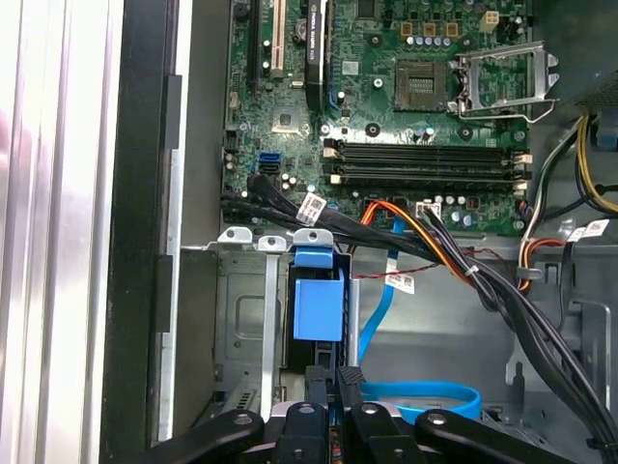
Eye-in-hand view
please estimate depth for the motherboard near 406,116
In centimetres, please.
about 31.0 cm
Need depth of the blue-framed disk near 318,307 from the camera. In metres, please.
about 0.165 m
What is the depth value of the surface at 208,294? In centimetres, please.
about 29.4 cm
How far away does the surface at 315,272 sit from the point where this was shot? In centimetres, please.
about 16.9 cm
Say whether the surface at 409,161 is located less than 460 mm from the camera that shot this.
yes
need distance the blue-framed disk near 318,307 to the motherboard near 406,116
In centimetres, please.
about 20.8 cm
